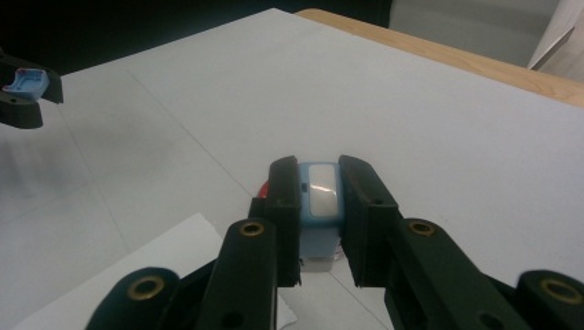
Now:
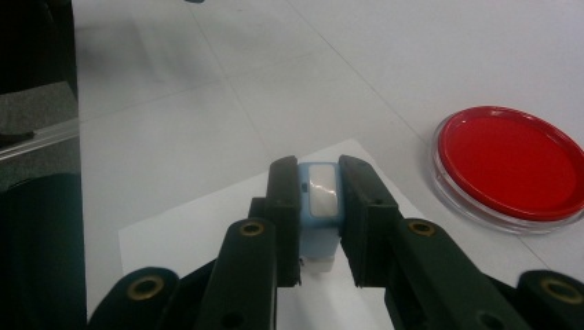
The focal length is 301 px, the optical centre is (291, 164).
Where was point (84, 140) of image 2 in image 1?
out of view
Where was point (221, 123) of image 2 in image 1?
[84, 223]
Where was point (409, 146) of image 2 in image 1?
[245, 208]
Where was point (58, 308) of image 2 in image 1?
out of view
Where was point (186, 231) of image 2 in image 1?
out of view
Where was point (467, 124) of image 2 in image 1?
hidden
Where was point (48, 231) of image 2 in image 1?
out of view
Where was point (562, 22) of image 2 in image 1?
[369, 82]
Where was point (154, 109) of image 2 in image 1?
[20, 223]
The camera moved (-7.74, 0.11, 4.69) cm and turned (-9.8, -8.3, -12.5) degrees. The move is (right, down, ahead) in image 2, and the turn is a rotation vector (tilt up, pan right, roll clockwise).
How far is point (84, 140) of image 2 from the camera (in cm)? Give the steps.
In image 1: out of view, so can't triangulate
Estimated depth ≈ 19.5 cm
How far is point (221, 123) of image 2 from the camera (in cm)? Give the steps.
In image 1: (84, 223)
Lens distortion: small
Corrected for the turn = (84, 223) rotated by (9.8, 8.3, 12.5) degrees = (142, 131)
Parallax in x = 142 - 221 = -79 px
Pixels from centre = 142 - 291 = -149 px
Depth = (focal length * move right - pixels from centre * move ahead) / parallax = (301 * (-7.74) - (-149) * 4.69) / (-79) = (-2329.74 - (-698.81)) / (-79) = -1630.93 / (-79) = 20.6 cm
